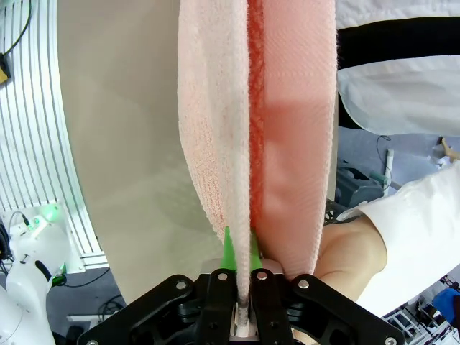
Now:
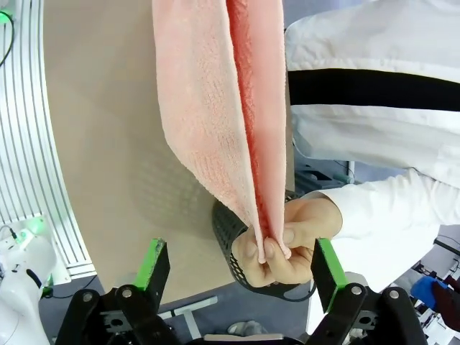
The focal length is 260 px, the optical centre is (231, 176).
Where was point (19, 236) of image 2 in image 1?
[31, 222]
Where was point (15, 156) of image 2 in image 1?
[30, 139]
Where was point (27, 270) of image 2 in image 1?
[36, 262]
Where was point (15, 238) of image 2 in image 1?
[27, 225]
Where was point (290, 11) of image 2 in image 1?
out of view
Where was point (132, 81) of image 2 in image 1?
[158, 62]
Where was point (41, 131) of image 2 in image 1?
[58, 114]
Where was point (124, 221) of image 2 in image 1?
[143, 217]
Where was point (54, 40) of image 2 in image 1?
[70, 15]
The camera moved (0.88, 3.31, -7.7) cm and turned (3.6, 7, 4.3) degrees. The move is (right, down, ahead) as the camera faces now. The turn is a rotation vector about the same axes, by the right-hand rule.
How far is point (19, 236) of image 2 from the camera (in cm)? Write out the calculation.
In image 1: (31, 222)
Lens distortion: too large to triangulate
Estimated depth ~ 56.7 cm
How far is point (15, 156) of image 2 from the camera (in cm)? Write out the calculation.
In image 1: (30, 139)
Lens distortion: too large to triangulate
Estimated depth ~ 55.3 cm
